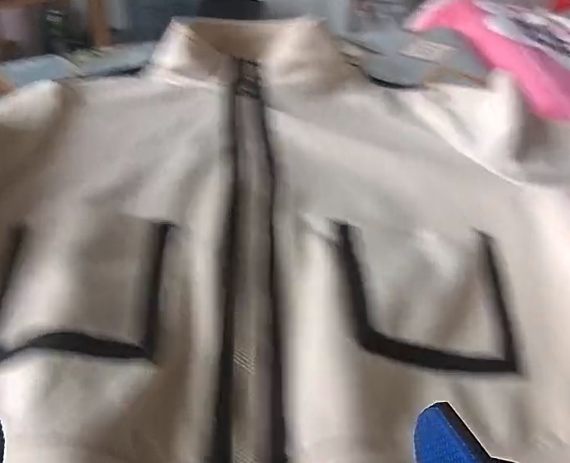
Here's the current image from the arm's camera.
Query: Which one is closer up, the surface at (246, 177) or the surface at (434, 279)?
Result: surface at (434, 279)
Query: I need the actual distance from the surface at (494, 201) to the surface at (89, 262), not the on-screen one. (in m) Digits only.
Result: 0.279
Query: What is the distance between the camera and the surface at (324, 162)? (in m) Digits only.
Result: 0.362
